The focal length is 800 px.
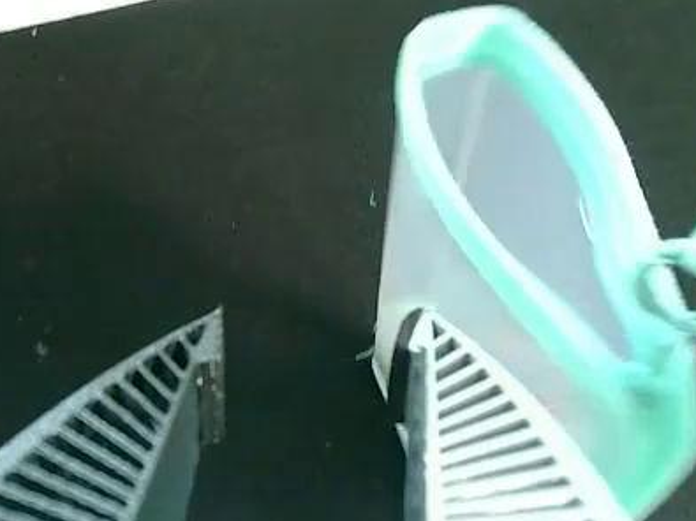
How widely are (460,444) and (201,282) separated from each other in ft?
0.943

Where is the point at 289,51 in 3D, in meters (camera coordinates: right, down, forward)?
(-0.031, -0.111, 0.419)

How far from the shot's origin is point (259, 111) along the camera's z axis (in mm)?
408

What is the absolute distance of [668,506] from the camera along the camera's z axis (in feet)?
1.218

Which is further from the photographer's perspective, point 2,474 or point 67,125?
point 67,125

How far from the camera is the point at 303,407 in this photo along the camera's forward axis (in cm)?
36.3

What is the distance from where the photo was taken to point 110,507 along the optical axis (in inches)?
3.62

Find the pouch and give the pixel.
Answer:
(527, 224)

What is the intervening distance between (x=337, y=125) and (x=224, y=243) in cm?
8.6

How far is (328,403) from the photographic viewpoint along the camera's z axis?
0.365 meters

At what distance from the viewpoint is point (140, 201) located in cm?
38.6

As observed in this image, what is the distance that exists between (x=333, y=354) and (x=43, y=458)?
279mm

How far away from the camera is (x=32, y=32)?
1.314ft

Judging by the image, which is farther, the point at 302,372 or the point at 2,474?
the point at 302,372

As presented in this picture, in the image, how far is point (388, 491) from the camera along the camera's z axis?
35.4cm

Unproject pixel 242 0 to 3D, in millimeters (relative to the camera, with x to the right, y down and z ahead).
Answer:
(-57, -140, 423)

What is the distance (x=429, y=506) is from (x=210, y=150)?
32.8cm

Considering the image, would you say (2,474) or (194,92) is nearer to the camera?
(2,474)
